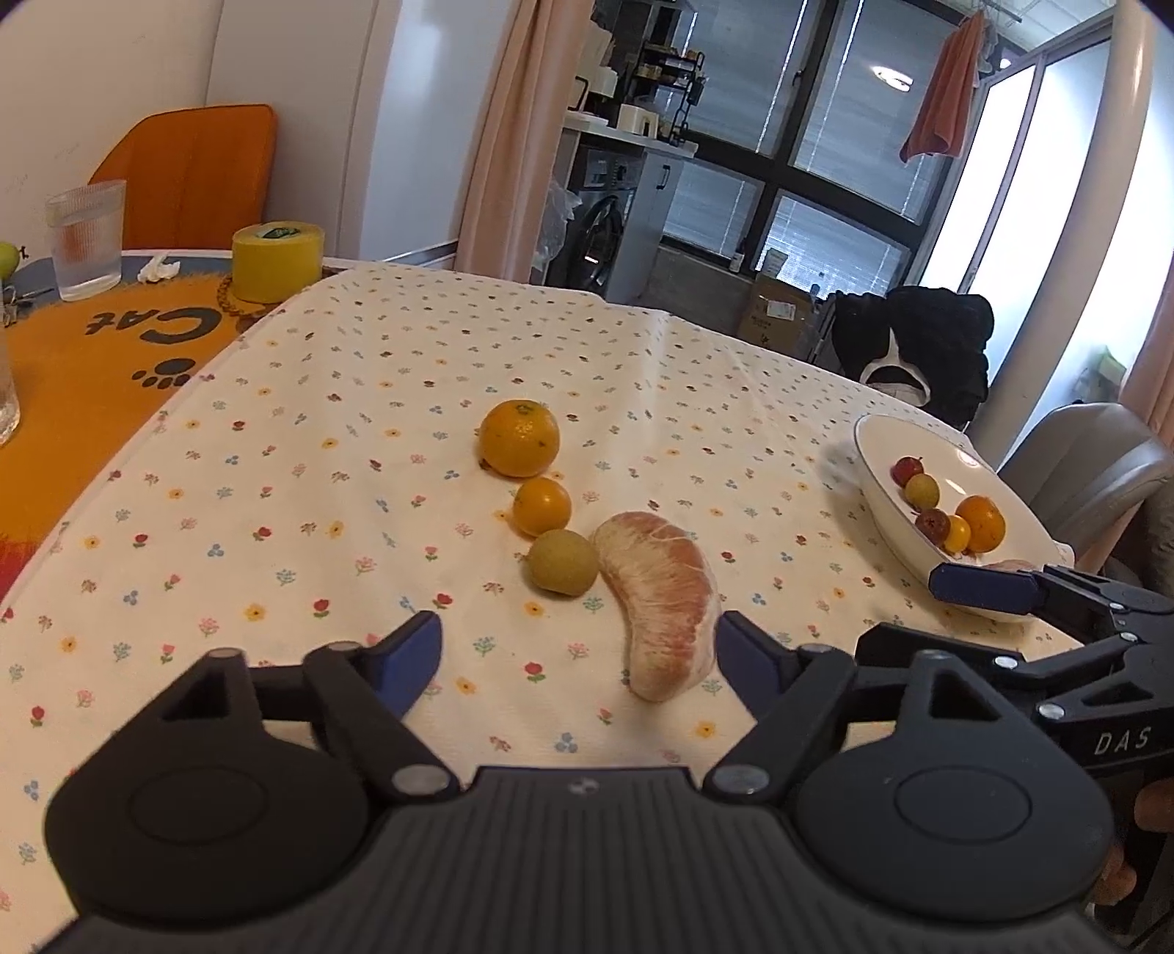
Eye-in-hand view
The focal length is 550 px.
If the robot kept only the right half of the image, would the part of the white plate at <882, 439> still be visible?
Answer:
Yes.
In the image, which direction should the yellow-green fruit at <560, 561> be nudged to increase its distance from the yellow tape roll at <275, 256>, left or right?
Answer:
Right.
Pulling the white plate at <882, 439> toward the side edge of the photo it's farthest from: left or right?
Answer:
Left.
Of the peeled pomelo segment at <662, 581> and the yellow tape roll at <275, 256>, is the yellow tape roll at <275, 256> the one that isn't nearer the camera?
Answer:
Yes.
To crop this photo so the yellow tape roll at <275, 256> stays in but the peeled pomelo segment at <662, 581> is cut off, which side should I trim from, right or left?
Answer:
Right.
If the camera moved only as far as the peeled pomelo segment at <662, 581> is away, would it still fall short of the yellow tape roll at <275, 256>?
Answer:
Yes.
